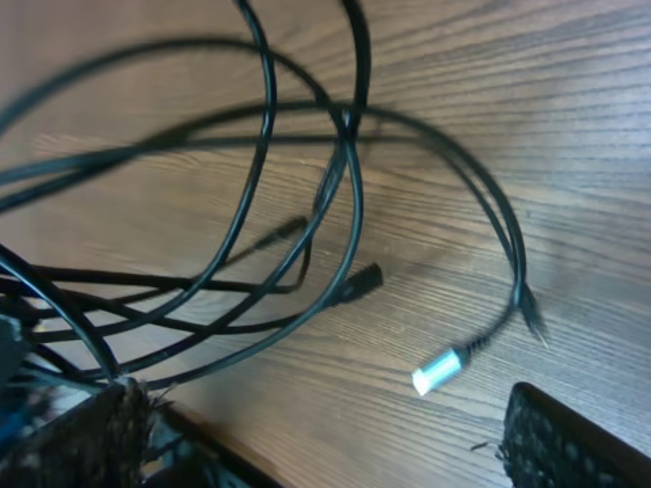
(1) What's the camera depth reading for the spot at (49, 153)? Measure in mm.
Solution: 771 mm
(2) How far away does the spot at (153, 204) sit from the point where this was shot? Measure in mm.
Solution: 583 mm
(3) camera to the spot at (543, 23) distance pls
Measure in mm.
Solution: 276 mm
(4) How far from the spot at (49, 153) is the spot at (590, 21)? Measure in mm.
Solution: 820 mm
